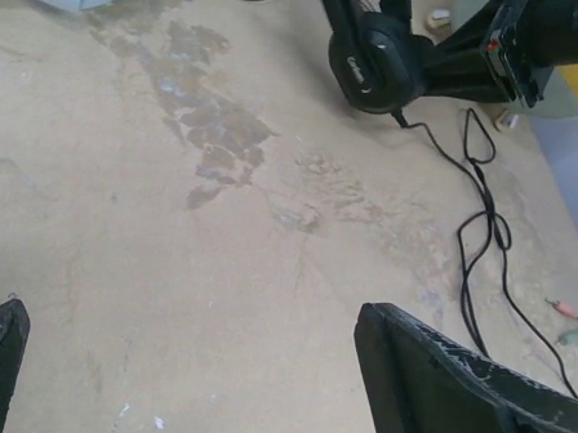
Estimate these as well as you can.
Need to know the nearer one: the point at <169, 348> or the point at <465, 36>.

The point at <169, 348>

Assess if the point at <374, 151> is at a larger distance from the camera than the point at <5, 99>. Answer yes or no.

Yes

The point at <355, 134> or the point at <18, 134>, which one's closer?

The point at <18, 134>

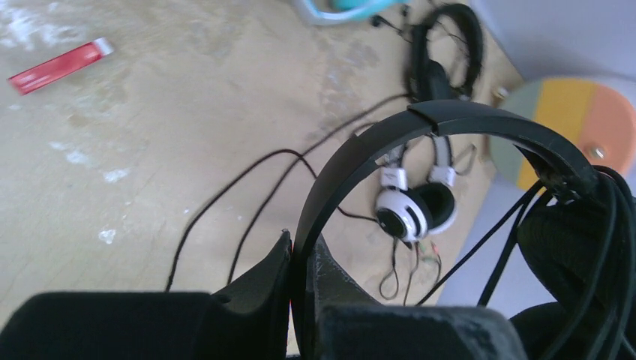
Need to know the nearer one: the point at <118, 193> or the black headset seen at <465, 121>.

The black headset seen at <465, 121>

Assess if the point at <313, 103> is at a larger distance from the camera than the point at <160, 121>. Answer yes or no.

Yes

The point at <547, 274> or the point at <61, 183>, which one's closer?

The point at <547, 274>

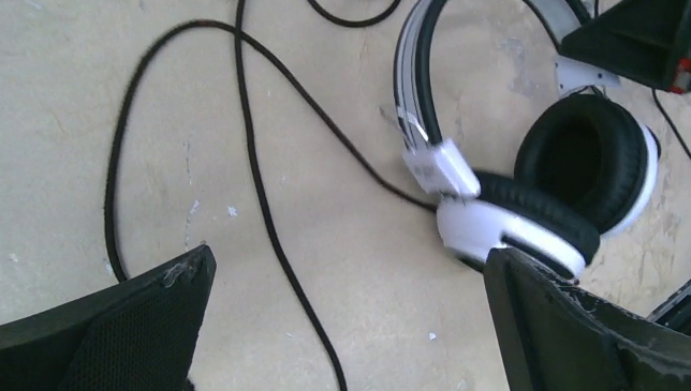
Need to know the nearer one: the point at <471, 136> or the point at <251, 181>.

The point at <251, 181>

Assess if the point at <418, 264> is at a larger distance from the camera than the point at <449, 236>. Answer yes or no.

Yes

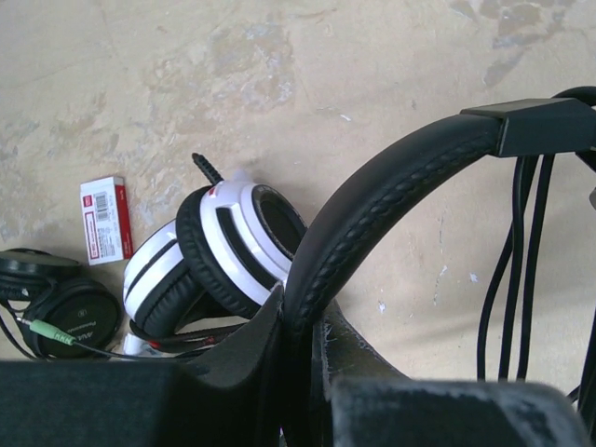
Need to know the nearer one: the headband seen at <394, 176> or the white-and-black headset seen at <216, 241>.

The headband

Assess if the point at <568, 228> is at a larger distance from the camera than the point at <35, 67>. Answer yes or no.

No

